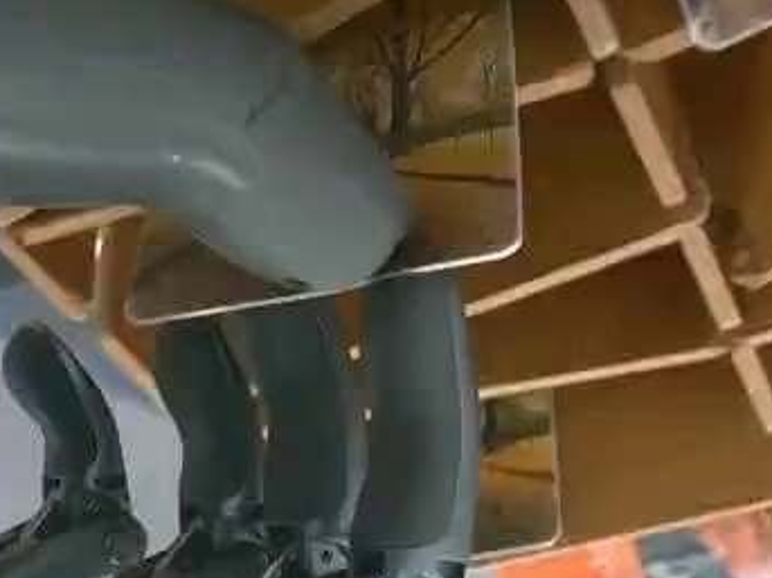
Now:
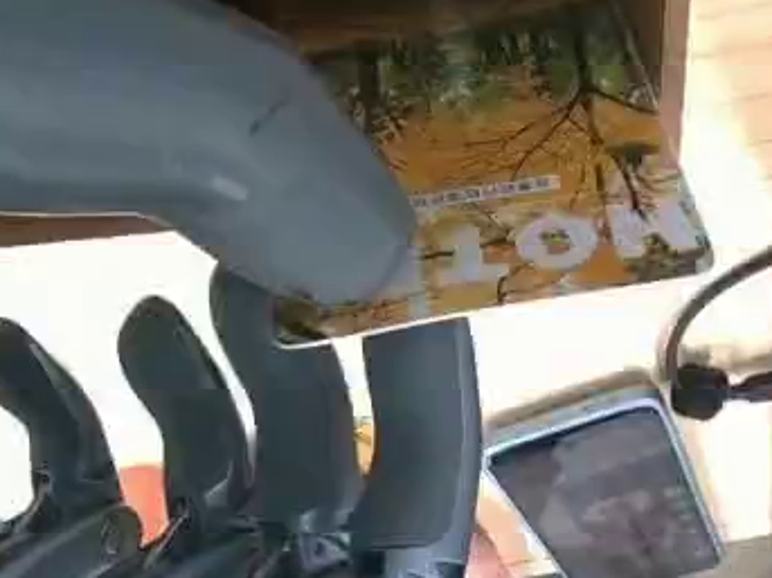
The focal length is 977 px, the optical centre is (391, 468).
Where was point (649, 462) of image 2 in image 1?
out of view
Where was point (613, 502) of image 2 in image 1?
out of view
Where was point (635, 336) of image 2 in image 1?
out of view
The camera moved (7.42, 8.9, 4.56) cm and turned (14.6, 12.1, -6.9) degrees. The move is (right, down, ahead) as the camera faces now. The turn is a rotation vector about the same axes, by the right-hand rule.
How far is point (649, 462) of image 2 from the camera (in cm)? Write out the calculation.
Same point in image 1: out of view, so can't triangulate
Depth: about 42.0 cm
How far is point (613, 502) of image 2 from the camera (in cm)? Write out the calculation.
Same point in image 1: out of view, so can't triangulate
Depth: about 44.5 cm
